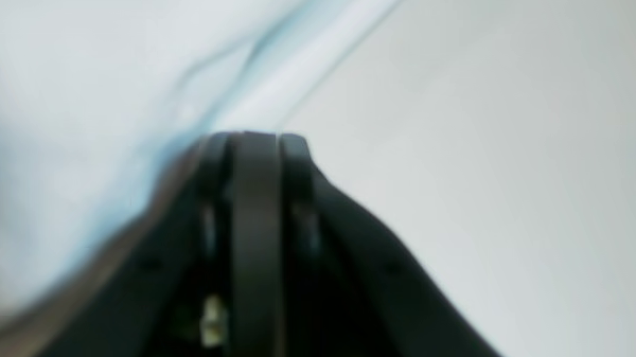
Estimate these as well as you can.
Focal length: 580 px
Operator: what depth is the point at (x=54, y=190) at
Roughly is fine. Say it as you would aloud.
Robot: one hundred thirteen millimetres
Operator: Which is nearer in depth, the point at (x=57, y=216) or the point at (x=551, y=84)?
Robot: the point at (x=57, y=216)
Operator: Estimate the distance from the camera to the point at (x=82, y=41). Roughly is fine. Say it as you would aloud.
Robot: one hundred twenty-one millimetres
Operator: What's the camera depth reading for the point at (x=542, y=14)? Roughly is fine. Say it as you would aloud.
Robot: one hundred forty-two millimetres
